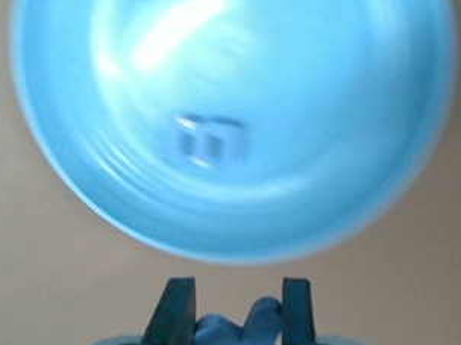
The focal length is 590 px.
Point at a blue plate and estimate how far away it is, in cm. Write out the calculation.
Location: (235, 41)
Edges: (11, 44), (455, 44)
Size in the image = 455 - 11 = 444 px
Physical size ≈ 20.0 cm
Depth = focal length × physical size / size in the image = 590 × 20.0 / 444 = 26.6 cm
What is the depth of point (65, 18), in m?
0.278
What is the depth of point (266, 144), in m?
0.295
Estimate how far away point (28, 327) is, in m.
0.332
